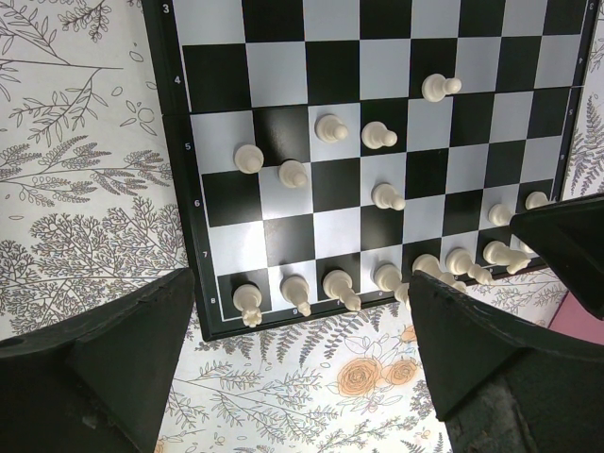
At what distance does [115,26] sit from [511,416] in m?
0.225

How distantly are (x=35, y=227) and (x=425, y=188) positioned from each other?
9.32 inches

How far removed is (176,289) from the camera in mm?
130

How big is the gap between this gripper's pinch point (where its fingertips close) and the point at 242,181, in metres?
0.084

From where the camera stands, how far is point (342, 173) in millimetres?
226

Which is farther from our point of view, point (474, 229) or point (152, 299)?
point (474, 229)

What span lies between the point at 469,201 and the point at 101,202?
238 millimetres

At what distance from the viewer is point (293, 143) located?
0.694ft

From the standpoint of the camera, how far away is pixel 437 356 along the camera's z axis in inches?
4.54

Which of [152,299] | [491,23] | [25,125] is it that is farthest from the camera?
[491,23]

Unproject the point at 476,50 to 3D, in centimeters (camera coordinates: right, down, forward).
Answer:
(10.6, -11.0, 22.3)

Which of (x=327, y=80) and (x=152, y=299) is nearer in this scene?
(x=152, y=299)

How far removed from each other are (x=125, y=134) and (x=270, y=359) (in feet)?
0.601

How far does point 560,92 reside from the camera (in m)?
0.251

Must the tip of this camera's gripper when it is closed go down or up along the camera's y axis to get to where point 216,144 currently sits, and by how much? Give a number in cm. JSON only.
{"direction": "up", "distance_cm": 6.6}

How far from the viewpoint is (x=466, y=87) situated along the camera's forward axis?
229 mm

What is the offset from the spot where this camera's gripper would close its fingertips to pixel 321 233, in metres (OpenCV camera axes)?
(0.013, -0.017, 0.086)

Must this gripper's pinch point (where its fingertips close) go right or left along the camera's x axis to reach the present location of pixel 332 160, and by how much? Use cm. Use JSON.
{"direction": "right", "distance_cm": 1.9}

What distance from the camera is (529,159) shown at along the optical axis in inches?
10.33

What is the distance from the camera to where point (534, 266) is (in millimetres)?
302

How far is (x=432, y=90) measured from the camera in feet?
0.711

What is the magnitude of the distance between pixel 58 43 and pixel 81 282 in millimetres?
131

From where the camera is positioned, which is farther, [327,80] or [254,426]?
[254,426]

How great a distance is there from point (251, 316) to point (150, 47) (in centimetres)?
14.9

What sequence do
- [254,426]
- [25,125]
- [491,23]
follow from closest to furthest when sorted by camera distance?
[25,125]
[491,23]
[254,426]

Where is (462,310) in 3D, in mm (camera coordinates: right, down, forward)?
(43, 22, 99)

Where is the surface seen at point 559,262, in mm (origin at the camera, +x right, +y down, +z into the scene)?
(151, 19, 215)
